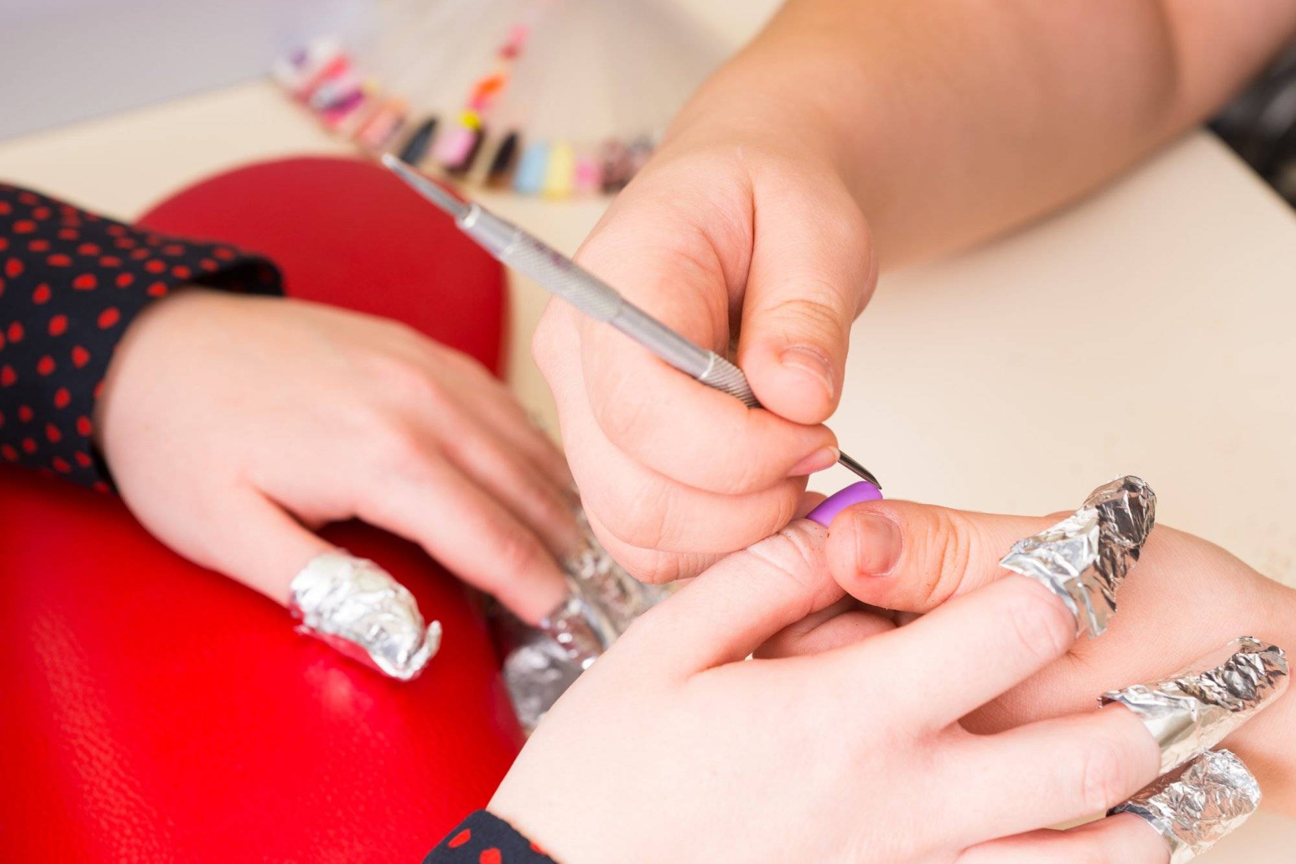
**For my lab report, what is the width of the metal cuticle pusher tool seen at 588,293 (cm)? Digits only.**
0.7

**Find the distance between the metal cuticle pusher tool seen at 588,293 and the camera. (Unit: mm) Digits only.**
324

